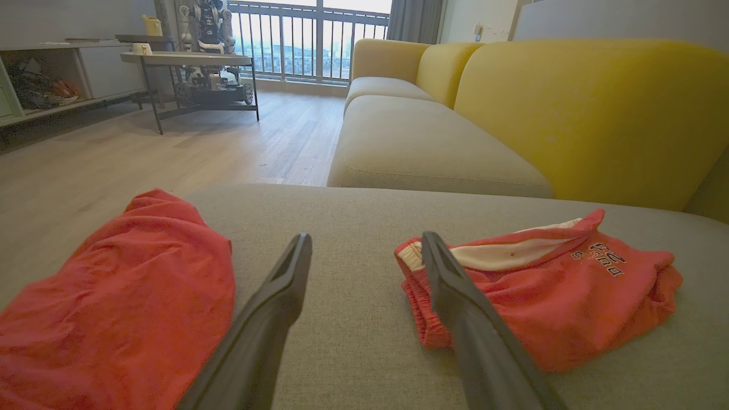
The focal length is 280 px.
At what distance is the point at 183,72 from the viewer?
7.251 feet

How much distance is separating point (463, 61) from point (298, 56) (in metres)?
2.28

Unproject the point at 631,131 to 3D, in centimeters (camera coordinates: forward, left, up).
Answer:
(55.1, -55.4, 13.1)

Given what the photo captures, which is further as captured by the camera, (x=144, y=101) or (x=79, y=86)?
(x=144, y=101)

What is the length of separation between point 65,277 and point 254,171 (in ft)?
3.85

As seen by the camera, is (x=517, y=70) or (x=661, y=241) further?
(x=517, y=70)

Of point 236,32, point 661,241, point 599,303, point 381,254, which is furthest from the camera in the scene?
point 236,32

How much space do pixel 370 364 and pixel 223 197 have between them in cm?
32.4

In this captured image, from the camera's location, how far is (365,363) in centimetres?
20.6

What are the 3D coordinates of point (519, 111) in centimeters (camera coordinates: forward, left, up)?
(86.8, -49.2, 26.4)

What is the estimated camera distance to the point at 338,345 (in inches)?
8.51

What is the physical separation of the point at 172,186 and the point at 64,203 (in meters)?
0.36

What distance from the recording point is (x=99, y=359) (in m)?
0.17

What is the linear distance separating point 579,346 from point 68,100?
2.42 metres

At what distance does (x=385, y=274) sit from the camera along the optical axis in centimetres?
28.5

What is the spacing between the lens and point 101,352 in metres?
0.17

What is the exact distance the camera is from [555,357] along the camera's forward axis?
183 millimetres

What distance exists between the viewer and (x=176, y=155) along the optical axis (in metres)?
1.42

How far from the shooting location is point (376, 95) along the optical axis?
4.672 feet

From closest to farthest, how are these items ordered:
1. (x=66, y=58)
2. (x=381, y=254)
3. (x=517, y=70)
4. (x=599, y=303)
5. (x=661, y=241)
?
1. (x=599, y=303)
2. (x=381, y=254)
3. (x=661, y=241)
4. (x=517, y=70)
5. (x=66, y=58)

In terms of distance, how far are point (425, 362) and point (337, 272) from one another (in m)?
0.12

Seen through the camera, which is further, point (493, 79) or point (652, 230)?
point (493, 79)

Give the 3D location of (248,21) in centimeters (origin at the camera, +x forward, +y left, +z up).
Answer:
(296.4, 122.5, 187.7)
